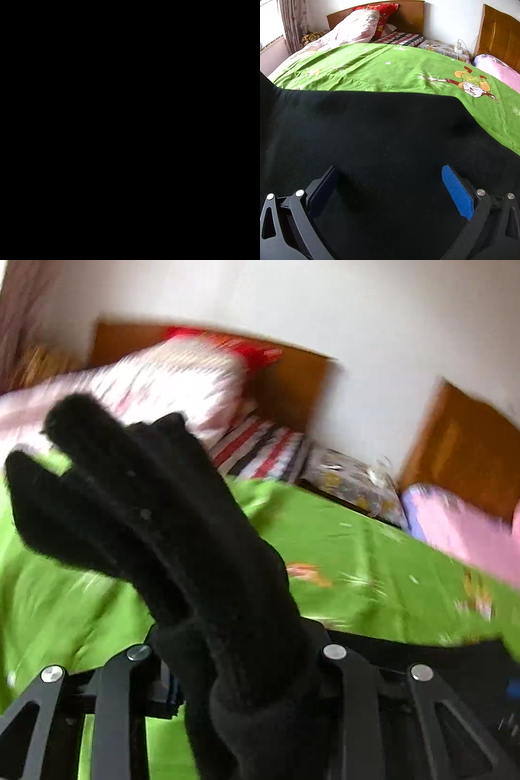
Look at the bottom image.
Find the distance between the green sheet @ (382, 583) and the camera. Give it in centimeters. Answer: 39.6 cm
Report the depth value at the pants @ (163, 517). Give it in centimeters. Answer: 5.5 cm
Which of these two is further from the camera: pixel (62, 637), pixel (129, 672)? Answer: pixel (62, 637)
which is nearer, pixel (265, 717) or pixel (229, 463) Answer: pixel (265, 717)
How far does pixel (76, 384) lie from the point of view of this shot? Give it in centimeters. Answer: 104.8 cm
